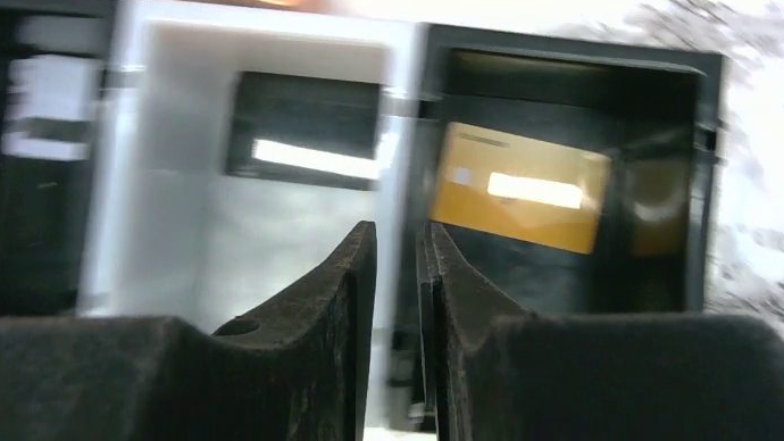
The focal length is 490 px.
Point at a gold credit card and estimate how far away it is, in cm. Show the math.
Location: (522, 184)
Opposite edges: (509, 237), (531, 138)
Apparent size = √((531 - 509)² + (237 - 138)²) = 101 px
True size ≈ 5.5 cm
Distance from the camera = focal length · true size / apparent size = 490 · 5.5 / 101 = 26.7 cm
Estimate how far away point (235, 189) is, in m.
0.270
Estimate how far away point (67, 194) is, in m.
0.272
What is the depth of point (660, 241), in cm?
22.0
